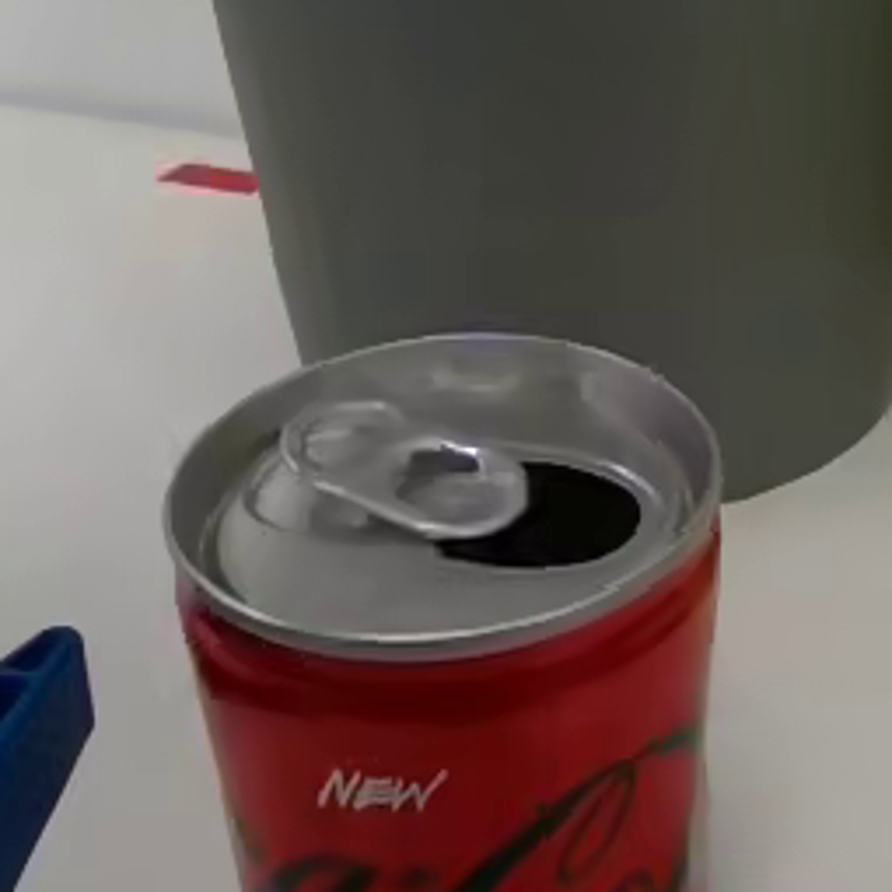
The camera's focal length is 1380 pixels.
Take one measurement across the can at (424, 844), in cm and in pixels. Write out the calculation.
Real size: about 4.5 cm
Edges: (236, 844), (701, 844)
Size in pixels = 701 - 236 = 465 px
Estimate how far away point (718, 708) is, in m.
0.245
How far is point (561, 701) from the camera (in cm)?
11.4
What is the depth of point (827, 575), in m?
0.278
